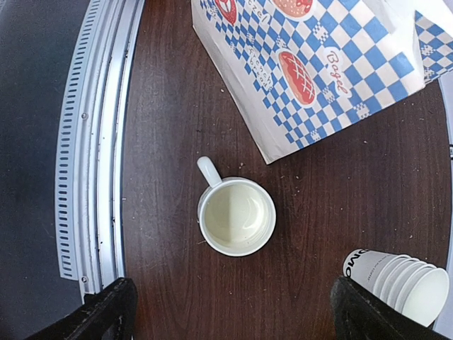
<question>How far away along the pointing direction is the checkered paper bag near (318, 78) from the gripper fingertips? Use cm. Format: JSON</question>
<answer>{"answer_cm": 11.8}</answer>
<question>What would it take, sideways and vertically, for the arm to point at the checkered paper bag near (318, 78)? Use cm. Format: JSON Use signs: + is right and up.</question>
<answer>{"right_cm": 6.6, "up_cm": 8.3}</answer>
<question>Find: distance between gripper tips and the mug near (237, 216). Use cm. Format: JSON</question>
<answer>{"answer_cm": 25.6}</answer>
